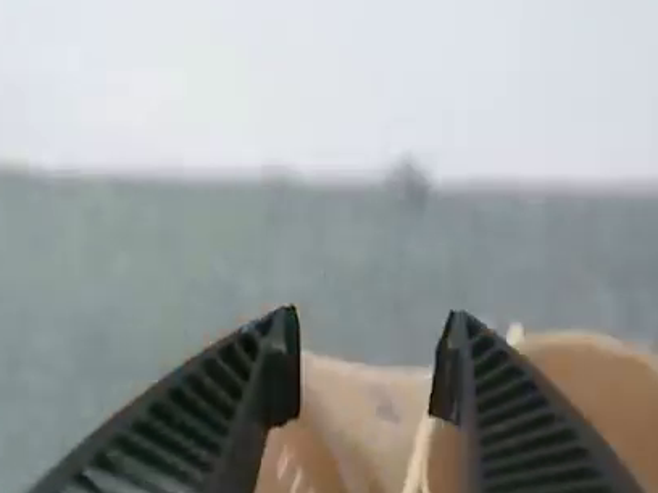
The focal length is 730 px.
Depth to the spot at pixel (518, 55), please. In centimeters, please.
Roughly 45.3 cm.
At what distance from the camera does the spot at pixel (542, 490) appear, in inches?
Roughly 3.5 in.
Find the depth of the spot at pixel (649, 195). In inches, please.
Roughly 19.1 in.
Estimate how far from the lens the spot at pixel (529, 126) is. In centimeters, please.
Roughly 48.9 cm.
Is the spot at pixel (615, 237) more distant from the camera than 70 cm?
No.
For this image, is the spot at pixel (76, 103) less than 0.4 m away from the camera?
No.
